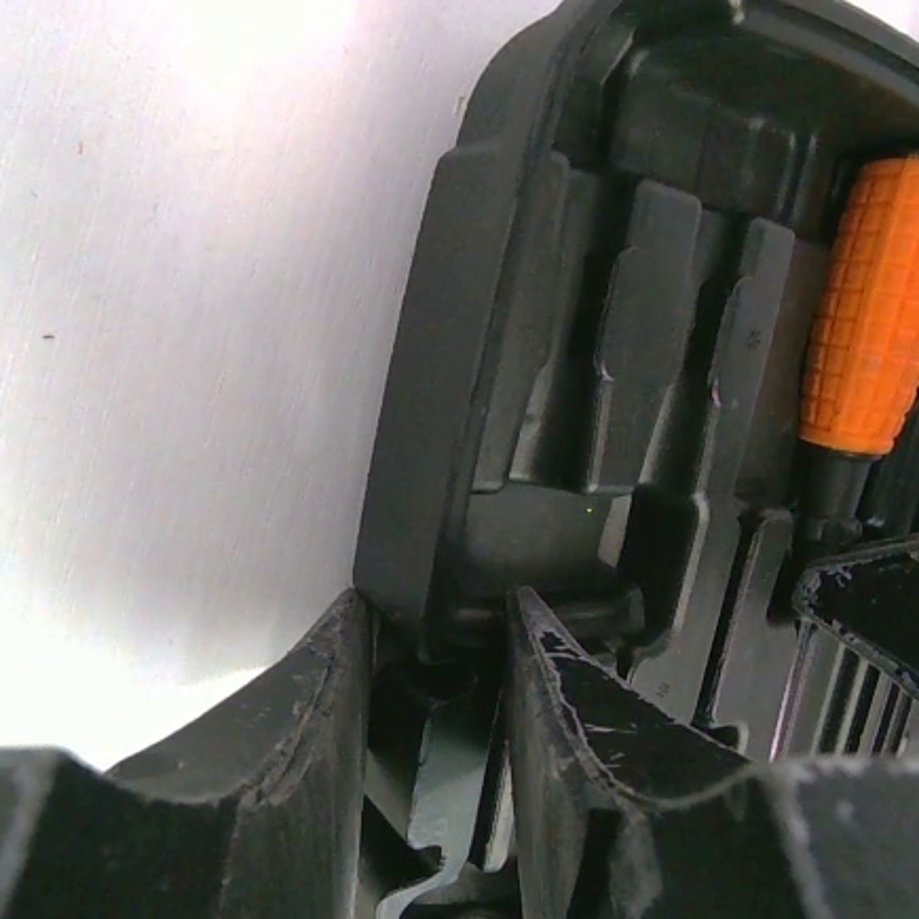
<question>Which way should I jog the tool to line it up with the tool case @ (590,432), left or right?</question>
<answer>right</answer>
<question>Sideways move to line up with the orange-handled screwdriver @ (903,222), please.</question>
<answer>right by 9.3 centimeters</answer>
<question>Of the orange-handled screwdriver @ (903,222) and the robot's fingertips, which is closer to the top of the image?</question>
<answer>the orange-handled screwdriver @ (903,222)</answer>
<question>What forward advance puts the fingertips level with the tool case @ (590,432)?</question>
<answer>1.7 centimeters</answer>
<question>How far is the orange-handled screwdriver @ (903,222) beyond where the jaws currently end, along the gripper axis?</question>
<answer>6.4 centimeters</answer>
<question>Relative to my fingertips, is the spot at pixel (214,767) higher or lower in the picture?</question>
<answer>lower</answer>
